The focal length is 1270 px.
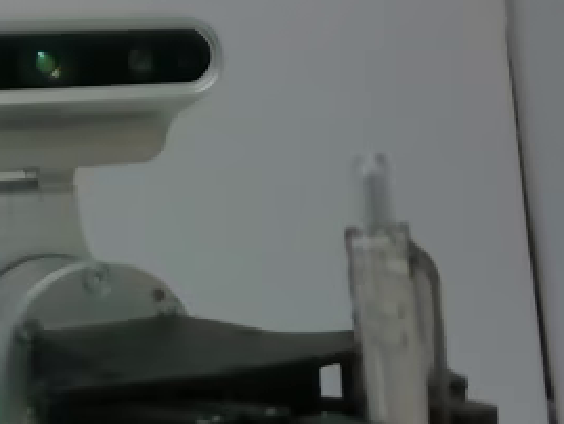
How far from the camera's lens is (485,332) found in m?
0.94

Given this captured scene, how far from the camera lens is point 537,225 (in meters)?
0.93

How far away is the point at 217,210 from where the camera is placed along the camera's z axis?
87.5 centimetres

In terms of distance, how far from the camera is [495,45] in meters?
0.92

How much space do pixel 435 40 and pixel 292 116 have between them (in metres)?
0.11

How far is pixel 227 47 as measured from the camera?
87.1 cm

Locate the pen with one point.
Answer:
[395,391]

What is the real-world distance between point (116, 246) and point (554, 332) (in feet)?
1.04

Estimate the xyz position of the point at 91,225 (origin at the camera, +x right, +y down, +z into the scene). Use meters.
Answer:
(-0.128, 0.009, 0.850)

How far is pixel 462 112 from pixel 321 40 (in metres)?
0.11

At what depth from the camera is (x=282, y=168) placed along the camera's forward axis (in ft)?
2.91

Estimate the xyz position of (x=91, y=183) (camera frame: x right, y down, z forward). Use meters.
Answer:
(-0.128, -0.020, 0.848)

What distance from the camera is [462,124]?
92.0cm

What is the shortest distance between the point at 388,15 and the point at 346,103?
6.6 cm

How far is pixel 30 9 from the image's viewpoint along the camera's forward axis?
83.2 centimetres
